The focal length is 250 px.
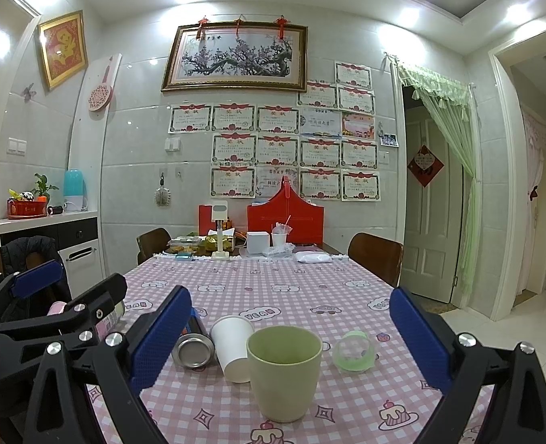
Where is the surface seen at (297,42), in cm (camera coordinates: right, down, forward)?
(14.8, -125.8, 140.5)

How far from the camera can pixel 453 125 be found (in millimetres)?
1524

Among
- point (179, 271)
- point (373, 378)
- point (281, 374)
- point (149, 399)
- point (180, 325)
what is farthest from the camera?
point (179, 271)

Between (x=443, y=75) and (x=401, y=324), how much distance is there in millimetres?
2406

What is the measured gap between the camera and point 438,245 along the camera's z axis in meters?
2.008

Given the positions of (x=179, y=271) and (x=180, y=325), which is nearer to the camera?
(x=180, y=325)

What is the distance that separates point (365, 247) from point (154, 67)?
5.874 feet

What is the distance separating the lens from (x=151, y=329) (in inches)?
2.96

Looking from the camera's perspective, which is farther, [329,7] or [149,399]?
[329,7]

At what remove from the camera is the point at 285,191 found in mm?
1297

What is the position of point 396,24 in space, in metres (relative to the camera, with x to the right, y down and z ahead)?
(1.025, -1.693, 1.416)

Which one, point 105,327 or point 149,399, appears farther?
point 105,327

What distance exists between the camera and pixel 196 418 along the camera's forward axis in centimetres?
21.5

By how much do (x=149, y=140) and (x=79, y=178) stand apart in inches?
22.63

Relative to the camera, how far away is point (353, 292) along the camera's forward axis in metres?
0.632

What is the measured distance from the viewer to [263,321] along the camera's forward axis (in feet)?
1.601

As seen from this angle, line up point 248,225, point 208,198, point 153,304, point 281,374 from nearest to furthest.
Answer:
1. point 281,374
2. point 153,304
3. point 248,225
4. point 208,198

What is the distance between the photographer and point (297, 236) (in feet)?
4.352

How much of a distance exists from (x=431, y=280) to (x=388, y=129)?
1.563 m

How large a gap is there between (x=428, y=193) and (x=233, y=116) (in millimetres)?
1918

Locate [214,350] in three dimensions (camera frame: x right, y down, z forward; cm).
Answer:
(-8.8, 18.8, 32.5)

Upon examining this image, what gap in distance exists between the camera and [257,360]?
20.6 cm

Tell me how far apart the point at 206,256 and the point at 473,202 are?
6.928 feet
